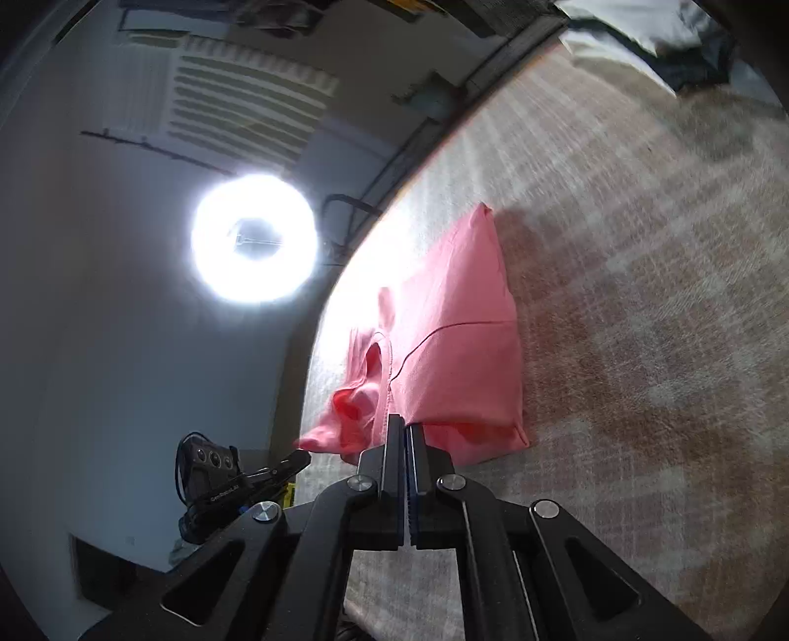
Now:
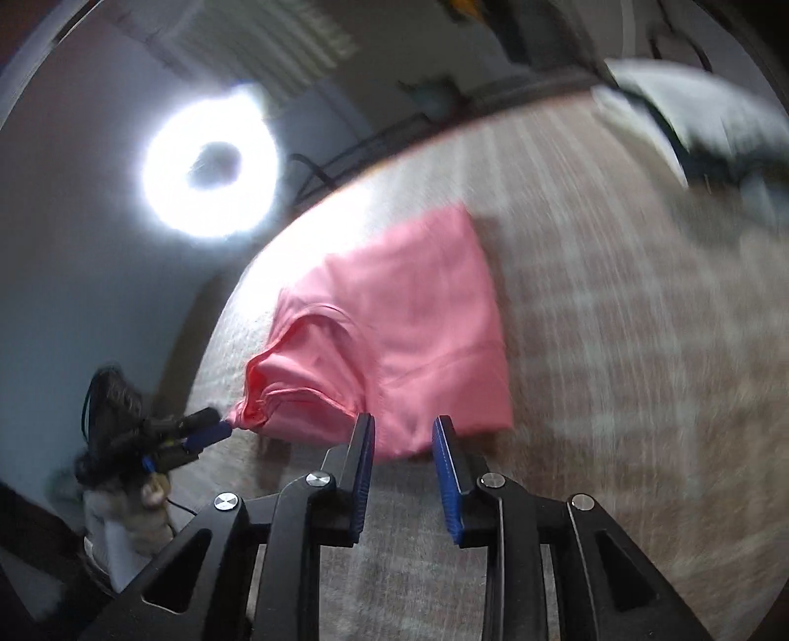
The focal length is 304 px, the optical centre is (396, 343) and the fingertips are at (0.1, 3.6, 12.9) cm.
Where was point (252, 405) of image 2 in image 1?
[342, 439]
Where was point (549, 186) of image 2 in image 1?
[555, 154]
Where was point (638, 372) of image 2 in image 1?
[685, 324]
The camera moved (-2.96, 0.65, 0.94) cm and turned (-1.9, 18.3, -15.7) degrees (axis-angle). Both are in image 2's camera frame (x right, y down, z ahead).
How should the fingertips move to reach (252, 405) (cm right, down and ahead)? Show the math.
Match in image 1: (342, 439)
Lens distortion: too large to triangulate
Estimated depth ~ 24.1 cm
Right of the camera ~ -12.6 cm
Down from the camera ~ 5.4 cm
From the fingertips = (right, down, depth) - fingertips = (-12.6, 5.4, 24.1) - (0.1, 3.6, 12.9) = (-12.7, 1.8, 11.2) cm
Between the fingers? no
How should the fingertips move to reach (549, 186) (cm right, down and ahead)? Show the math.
Match in image 1: (555, 154)
Lens distortion: too large to triangulate
Estimated depth ~ 22.1 cm
Right of the camera ~ 13.8 cm
Down from the camera ~ -14.1 cm
From the fingertips = (right, down, depth) - fingertips = (13.8, -14.1, 22.1) - (0.1, 3.6, 12.9) = (13.7, -17.7, 9.2) cm
Between the fingers? no
